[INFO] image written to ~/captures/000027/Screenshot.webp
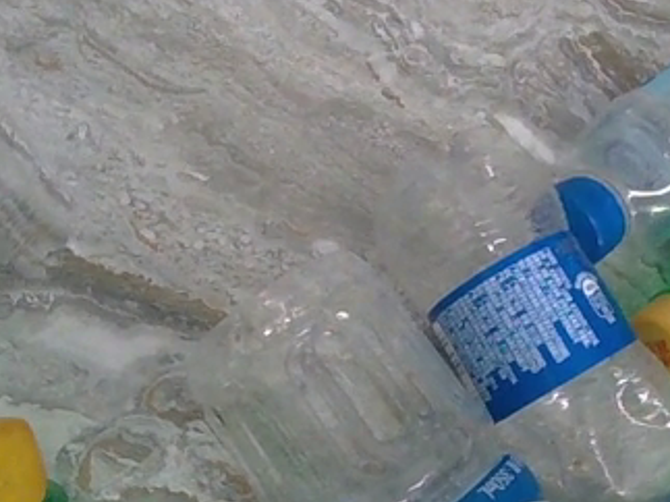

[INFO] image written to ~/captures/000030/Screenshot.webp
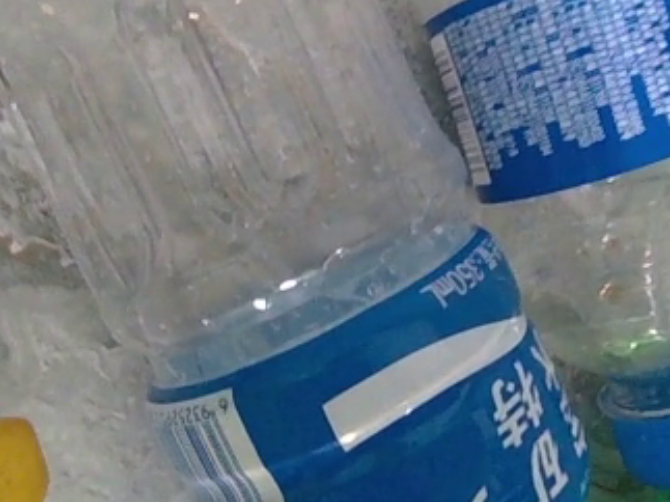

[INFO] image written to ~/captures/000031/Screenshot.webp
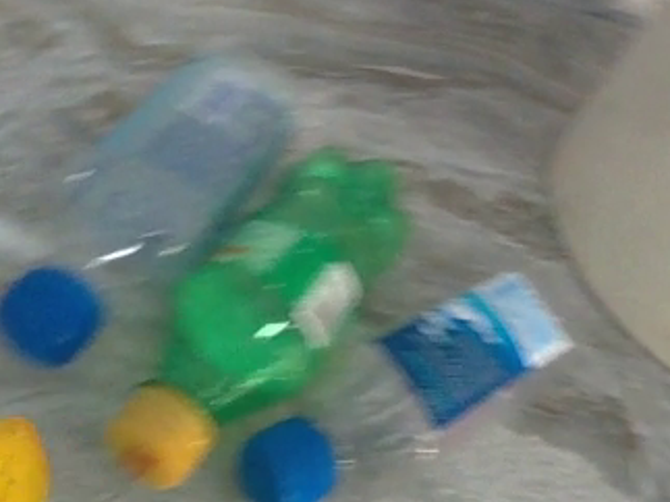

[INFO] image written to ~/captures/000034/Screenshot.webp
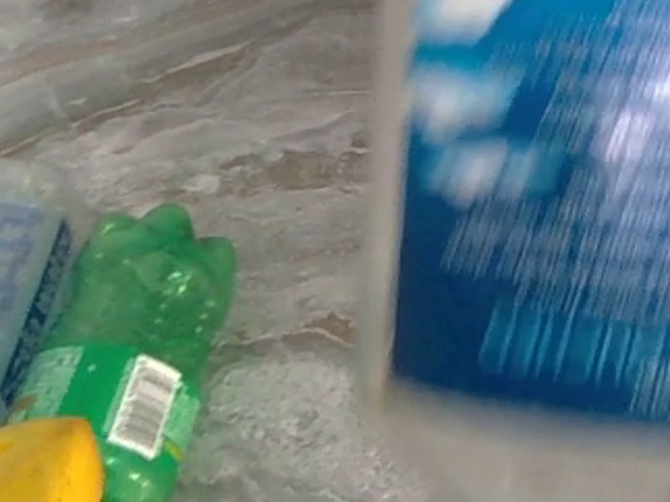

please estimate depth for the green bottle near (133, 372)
Estimated at 289 mm.

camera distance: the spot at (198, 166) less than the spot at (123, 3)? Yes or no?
yes

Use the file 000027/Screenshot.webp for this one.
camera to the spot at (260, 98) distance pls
It's roughly 320 mm from the lens.

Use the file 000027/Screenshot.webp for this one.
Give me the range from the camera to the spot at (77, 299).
That's 264 mm.

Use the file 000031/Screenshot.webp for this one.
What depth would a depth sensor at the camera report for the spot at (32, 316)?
Approximately 276 mm.

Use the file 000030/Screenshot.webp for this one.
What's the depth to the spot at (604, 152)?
147 mm, roughly.

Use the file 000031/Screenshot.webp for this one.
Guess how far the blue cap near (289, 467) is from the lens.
Estimated at 280 mm.

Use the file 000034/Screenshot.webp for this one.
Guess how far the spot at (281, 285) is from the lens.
Close to 382 mm.

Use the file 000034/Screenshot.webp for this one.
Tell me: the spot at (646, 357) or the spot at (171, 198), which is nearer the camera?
That would be the spot at (646, 357).

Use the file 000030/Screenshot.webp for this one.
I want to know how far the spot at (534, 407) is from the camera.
It's roughly 123 mm from the lens.

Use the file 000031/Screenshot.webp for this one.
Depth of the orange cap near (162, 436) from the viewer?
That's 268 mm.

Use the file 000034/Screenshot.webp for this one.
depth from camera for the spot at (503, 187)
Somewhere near 80 mm.

